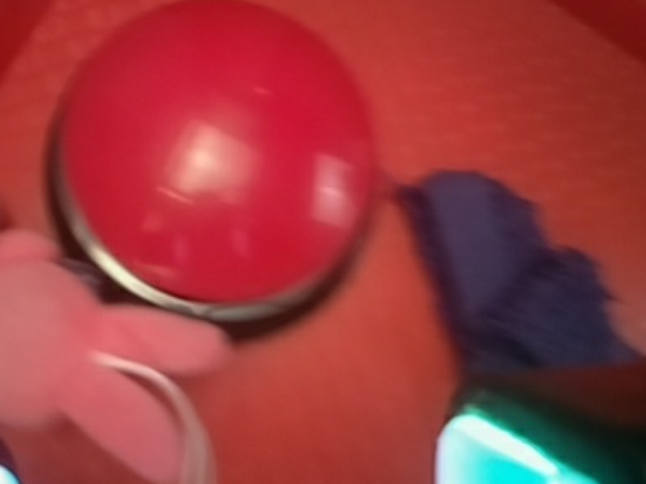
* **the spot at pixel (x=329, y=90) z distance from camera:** 0.13 m
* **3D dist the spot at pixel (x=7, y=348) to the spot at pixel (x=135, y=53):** 0.07 m
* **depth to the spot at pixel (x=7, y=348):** 0.10 m
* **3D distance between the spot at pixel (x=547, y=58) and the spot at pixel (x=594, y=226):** 0.06 m
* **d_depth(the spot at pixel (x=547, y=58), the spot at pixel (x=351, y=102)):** 0.06 m
